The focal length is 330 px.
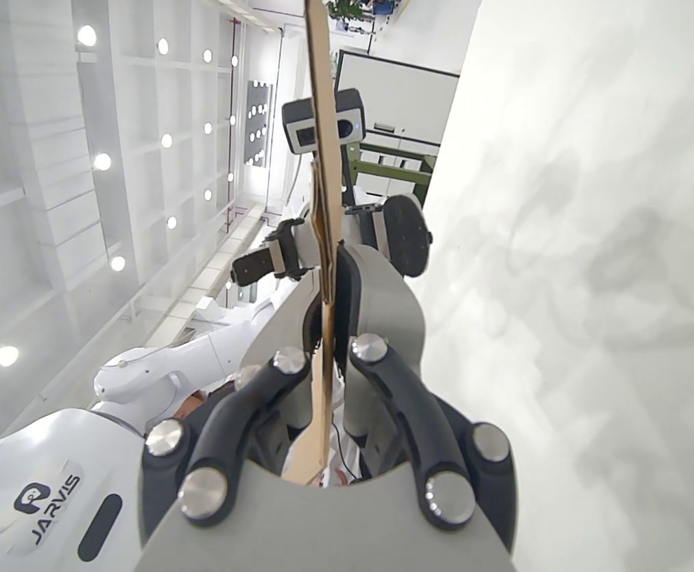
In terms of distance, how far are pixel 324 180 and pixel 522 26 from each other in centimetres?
43.0

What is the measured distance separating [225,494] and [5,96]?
215.46 inches

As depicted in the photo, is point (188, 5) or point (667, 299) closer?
point (667, 299)

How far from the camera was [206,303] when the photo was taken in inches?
221.27

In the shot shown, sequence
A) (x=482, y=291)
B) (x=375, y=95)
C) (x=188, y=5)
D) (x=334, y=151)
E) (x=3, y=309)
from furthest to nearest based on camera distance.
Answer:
(x=188, y=5)
(x=3, y=309)
(x=375, y=95)
(x=482, y=291)
(x=334, y=151)

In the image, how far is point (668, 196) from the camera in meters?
0.178

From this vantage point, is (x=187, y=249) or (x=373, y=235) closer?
(x=373, y=235)

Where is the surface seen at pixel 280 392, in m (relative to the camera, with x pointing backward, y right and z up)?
(-0.079, -0.016, -0.025)

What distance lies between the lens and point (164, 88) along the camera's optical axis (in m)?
4.832

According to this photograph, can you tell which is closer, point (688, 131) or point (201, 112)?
point (688, 131)

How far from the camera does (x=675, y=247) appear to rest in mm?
172

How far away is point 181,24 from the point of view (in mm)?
4783

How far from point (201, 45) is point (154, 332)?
5043 mm

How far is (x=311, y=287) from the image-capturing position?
11.0 cm

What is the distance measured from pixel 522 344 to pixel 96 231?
18.565 ft

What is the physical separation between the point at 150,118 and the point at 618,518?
6196mm

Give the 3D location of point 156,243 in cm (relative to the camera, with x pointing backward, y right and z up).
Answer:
(-541.8, -321.7, 73.5)

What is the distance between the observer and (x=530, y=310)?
0.302 meters

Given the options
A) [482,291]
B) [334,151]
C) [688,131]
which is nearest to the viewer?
[334,151]

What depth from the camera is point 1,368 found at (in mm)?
3540

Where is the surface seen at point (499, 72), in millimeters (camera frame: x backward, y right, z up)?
(-400, 201, 281)

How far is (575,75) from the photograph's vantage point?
0.854ft

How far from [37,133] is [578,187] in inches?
211.50
